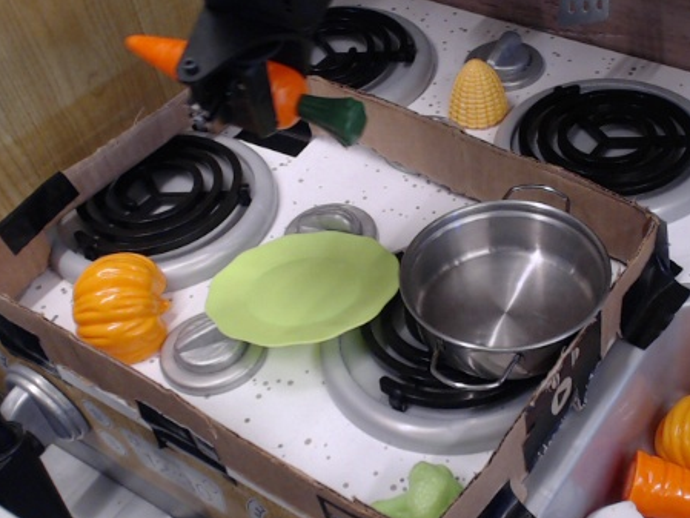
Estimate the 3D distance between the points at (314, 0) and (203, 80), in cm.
5.4
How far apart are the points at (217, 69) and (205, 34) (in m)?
0.02
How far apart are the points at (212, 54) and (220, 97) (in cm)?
2.2
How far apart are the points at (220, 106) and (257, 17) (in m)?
0.04
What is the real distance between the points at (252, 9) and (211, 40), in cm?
2.1
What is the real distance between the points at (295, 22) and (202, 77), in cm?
4.3
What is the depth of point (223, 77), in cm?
38.6
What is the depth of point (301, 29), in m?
0.37
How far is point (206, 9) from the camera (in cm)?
37.9
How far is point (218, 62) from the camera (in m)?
0.37
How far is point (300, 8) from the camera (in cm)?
36.3
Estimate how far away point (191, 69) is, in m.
0.36
